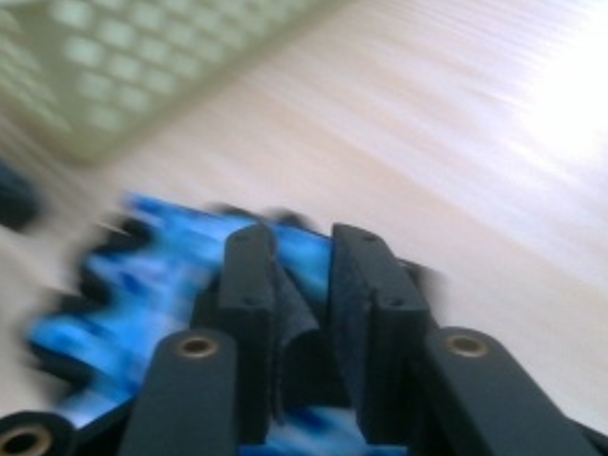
distant one of the spot at pixel (x=52, y=334), the spot at pixel (x=507, y=204): the spot at pixel (x=507, y=204)
range the spot at pixel (x=507, y=204) to the spot at pixel (x=343, y=184): 2.6 in
more distant: the spot at pixel (x=116, y=420) or the spot at pixel (x=340, y=181): the spot at pixel (x=340, y=181)
measured distance the spot at pixel (x=340, y=181) to the spot at pixel (x=505, y=234): 2.7 in
the spot at pixel (x=505, y=234) to the spot at pixel (x=58, y=89) depth separation: 1.2 in
range the spot at pixel (x=116, y=420) to the spot at pixel (x=52, y=334): 3.5 in
the spot at pixel (x=343, y=184) z-depth: 8.5 in
